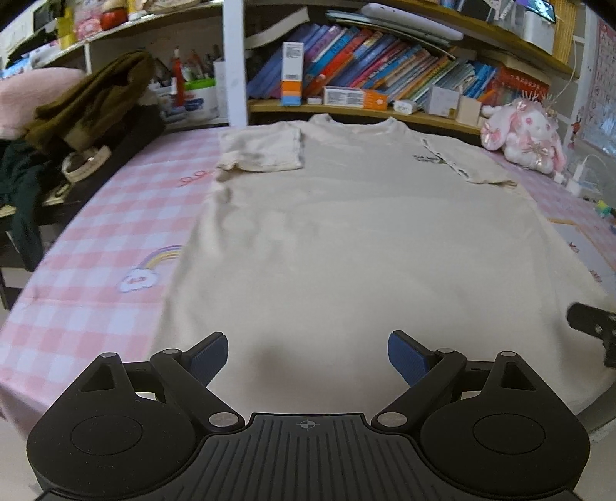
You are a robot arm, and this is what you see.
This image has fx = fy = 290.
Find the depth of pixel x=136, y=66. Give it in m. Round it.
About 0.35 metres from the camera.
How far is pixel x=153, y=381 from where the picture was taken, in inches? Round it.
The depth is 3 inches.
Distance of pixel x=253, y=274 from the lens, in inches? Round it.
Around 9 inches.
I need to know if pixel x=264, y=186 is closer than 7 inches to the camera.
no
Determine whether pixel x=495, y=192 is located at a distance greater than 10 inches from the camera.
yes
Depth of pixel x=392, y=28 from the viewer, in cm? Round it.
Pixel x=392, y=28 sits about 45 centimetres away.
